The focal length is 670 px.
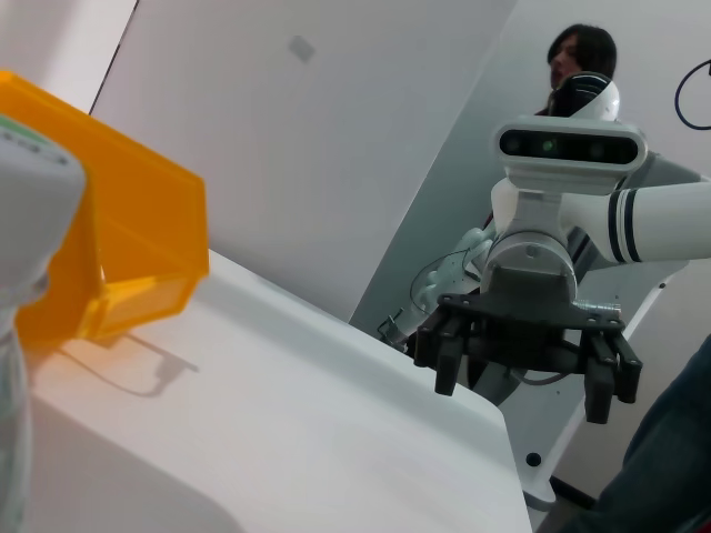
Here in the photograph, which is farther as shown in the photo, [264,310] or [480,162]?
[480,162]

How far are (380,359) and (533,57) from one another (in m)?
1.787

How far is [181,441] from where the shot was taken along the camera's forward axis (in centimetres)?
39.5

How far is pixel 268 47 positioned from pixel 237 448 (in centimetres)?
53.8

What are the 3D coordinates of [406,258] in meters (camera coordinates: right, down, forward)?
(0.205, -0.040, 2.377)

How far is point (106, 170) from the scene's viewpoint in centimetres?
50.4

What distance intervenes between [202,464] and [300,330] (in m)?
0.313

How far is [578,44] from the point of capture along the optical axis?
2145 mm

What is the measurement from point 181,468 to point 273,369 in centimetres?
19.4

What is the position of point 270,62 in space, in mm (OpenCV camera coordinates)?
(-92, -246, 807)

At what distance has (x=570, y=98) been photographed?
197.4 centimetres

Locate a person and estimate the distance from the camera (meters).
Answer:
[579,54], 2.149 meters

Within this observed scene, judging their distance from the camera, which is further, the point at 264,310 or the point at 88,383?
the point at 264,310

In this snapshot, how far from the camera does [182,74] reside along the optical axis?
81.8cm

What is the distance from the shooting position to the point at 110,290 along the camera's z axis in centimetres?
38.7

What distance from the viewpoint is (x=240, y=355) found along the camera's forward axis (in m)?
0.554

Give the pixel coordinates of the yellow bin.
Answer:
(107, 238)

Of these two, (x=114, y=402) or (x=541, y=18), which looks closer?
(x=114, y=402)

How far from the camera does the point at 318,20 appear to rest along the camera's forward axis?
31.25 inches
